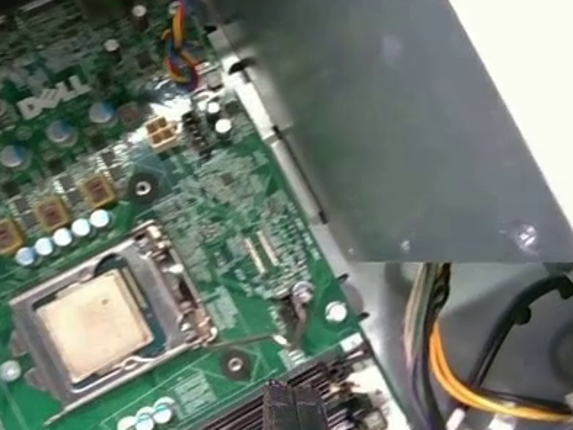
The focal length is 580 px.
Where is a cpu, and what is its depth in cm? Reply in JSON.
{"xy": [96, 322], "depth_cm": 21.0}
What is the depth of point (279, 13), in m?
0.163
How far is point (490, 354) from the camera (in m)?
0.237
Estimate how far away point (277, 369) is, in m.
0.221
